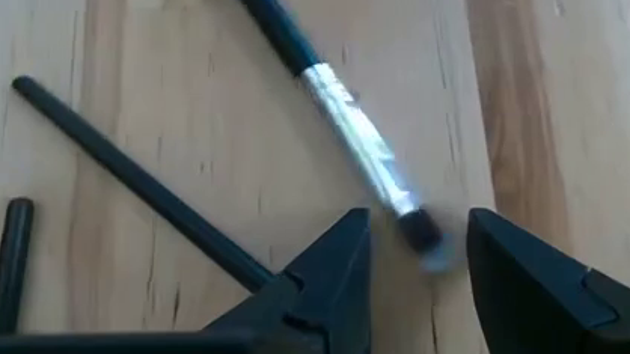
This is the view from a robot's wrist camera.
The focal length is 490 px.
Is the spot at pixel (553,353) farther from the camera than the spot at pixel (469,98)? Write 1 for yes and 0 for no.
0
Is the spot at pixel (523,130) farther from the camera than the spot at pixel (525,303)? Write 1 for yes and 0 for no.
1
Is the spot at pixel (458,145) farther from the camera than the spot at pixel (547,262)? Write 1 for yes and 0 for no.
1
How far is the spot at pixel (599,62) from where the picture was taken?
10.8 cm.
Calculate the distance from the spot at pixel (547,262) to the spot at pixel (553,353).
1.6 cm.
